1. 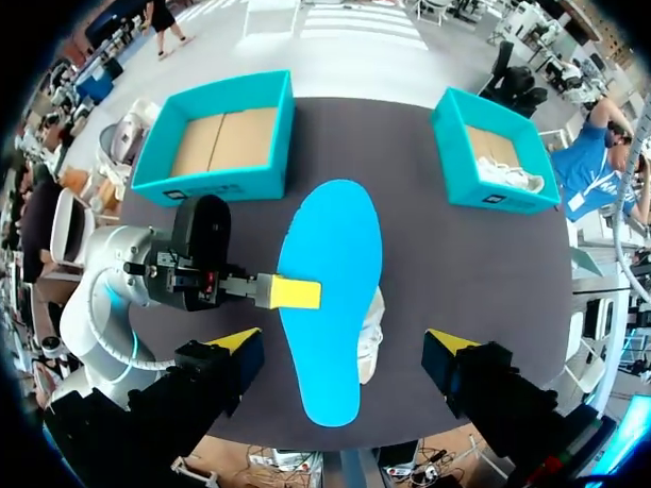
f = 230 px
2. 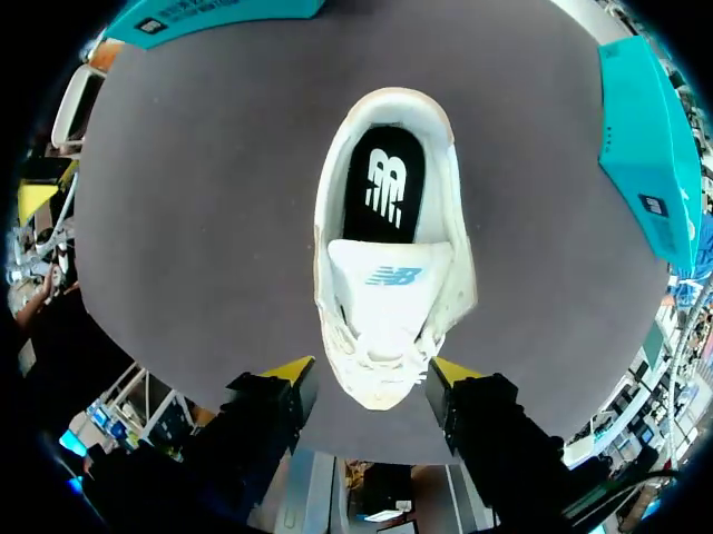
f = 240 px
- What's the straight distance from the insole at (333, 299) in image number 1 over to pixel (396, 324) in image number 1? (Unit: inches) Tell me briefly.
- That's roughly 13.4 in.
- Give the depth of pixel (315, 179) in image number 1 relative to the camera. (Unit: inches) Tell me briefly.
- Roughly 20.1 in.
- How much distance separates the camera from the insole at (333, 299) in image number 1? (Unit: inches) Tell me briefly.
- Somewhere near 7.1 in.
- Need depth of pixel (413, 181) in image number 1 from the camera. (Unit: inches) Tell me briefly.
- The depth is 20.2 in.
